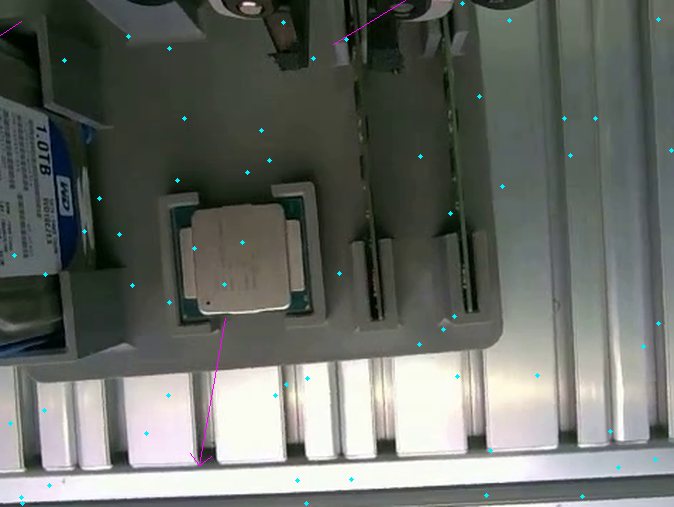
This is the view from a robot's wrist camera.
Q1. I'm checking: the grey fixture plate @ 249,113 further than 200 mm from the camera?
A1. Yes.

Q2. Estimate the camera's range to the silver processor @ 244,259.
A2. Maybe 223 mm.

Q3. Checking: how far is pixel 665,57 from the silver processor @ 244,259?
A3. Close to 199 mm.

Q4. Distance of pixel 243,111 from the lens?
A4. The depth is 236 mm.

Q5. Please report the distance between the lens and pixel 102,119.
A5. Looks like 239 mm.

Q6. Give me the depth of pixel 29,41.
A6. Maybe 206 mm.

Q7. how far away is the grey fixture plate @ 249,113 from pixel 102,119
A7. It's about 63 mm.

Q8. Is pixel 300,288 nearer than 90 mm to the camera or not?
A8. No.

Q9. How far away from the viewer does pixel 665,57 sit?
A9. Its depth is about 232 mm.

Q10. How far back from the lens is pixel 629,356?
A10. I'd estimate 236 mm.

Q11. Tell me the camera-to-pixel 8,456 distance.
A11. Looks like 256 mm.

